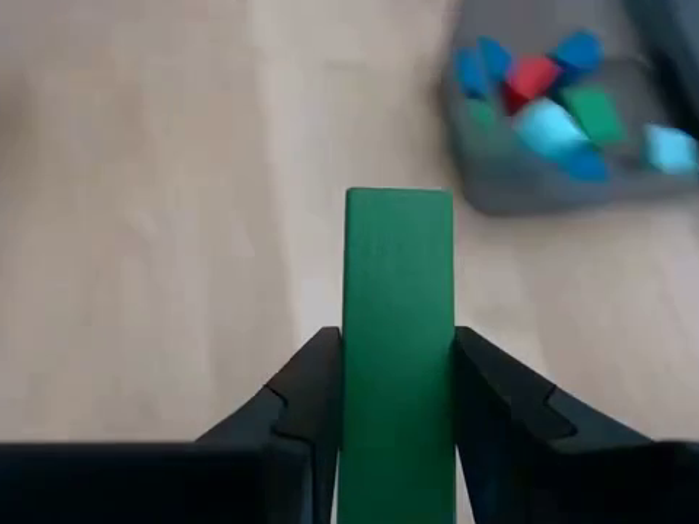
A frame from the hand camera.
The red block at (533, 74) is roughly 0.9 inches across.
Looking at the long green bar and the short green block at (589, 104), what sits nearer the lens is the long green bar.
Along the camera's viewing axis, the red block at (533, 74) is 11.9 inches out.
